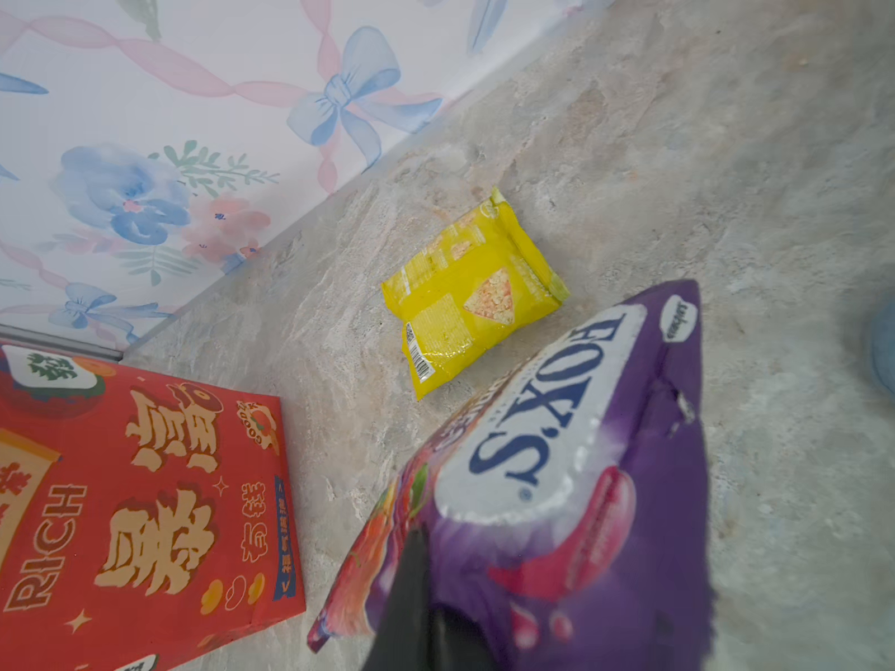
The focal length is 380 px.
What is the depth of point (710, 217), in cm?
26.2
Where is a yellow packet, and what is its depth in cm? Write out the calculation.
Position in the image: (475, 302)
Endpoints: (402, 334), (533, 243)
Span in pixels = sqrt((533 - 402)**2 + (334 - 243)**2) = 160 px
Actual span ~ 12.9 cm
Depth = focal length * actual span / span in pixels = 380 * 12.9 / 160 = 30.6 cm
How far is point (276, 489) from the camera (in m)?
0.364
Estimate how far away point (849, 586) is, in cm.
18.8
